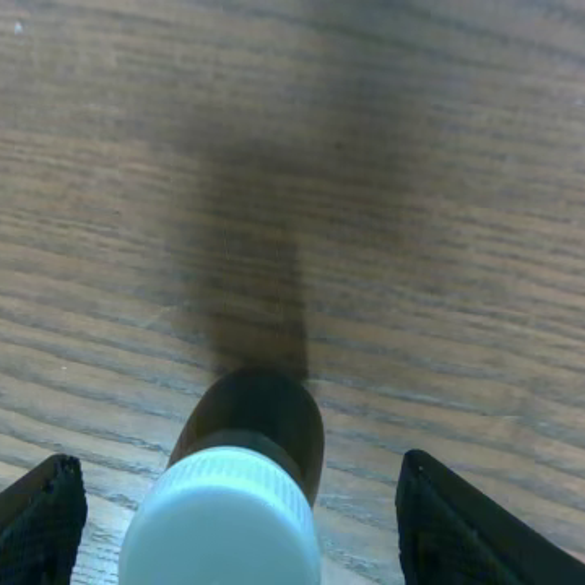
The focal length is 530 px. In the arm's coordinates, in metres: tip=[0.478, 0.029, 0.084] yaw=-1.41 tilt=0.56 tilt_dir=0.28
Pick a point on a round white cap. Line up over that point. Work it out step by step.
Round white cap: at (220, 528)
Where the gripper would land: (221, 480)
Error right in the picture ≈ 0.002 m
Error up in the picture ≈ -0.001 m
Picture right, in the arm's axes = (cos(yaw), sin(yaw)) = (cos(-1.41), sin(-1.41)) = (0.160, -0.987)
Picture up, in the arm's axes = (-sin(yaw), cos(yaw)) = (0.987, 0.160)
Move = error right × picture right + error up × picture up = 0.002 × (0.160, -0.987) + (-0.001) × (0.987, 0.160) = (-0.001, -0.002) m
Goal = tip + move = (0.478, 0.029) + (-0.001, -0.002) = (0.477, 0.027) m
Distance to move = √((-0.001)² + (-0.002)²) = 0.002 m
Lined up before moving (within 0.02 m)? 0.002 < 0.02, so yes
